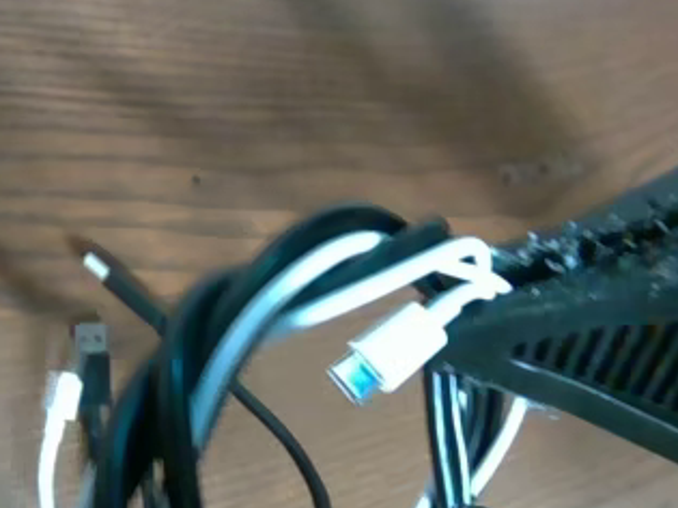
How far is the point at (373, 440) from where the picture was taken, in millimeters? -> 341mm
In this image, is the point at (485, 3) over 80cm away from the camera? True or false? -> false
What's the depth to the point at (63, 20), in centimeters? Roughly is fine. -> 29cm
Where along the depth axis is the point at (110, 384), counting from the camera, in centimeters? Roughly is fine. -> 26cm
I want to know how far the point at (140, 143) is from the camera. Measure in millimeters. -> 298mm
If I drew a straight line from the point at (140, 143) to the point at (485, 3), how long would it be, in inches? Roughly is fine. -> 11in
